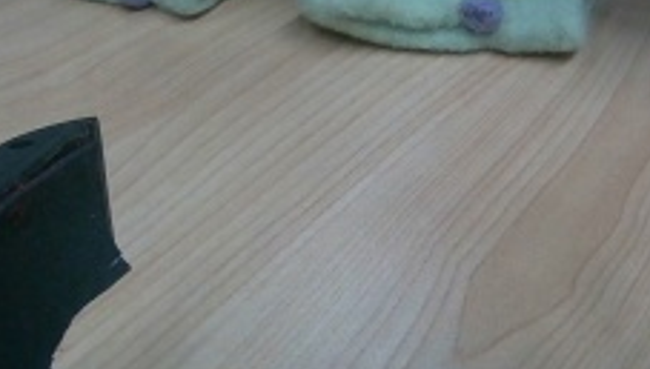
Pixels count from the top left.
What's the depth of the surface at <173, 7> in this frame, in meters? 0.269 meters.
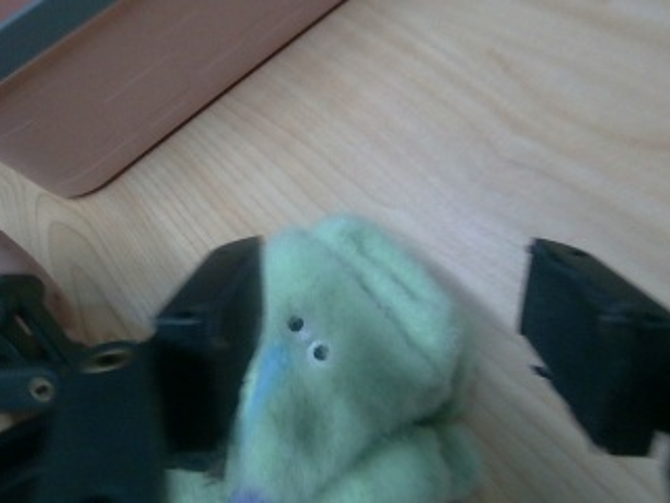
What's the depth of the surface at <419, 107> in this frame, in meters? 0.217 meters.
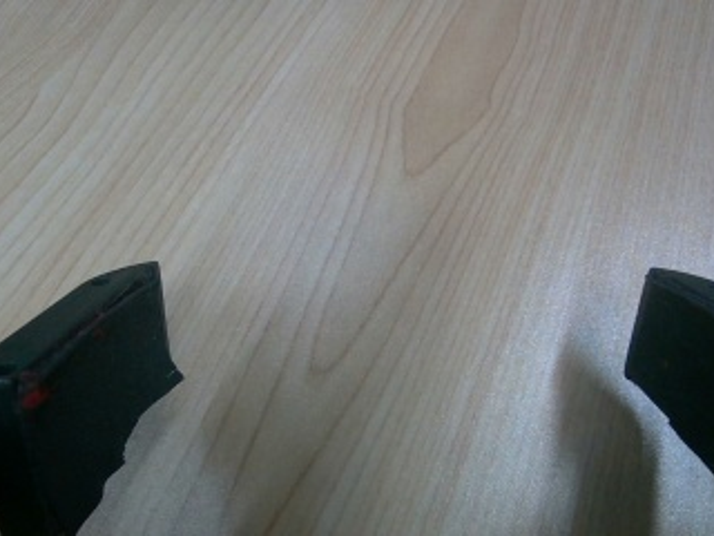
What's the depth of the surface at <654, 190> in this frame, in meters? 0.123 meters.
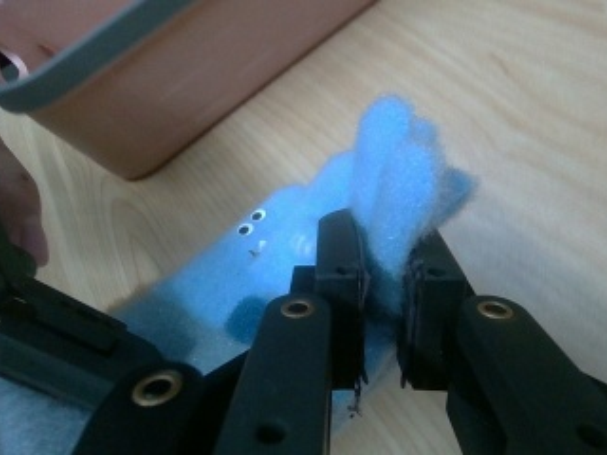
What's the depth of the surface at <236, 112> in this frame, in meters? 0.278 meters.
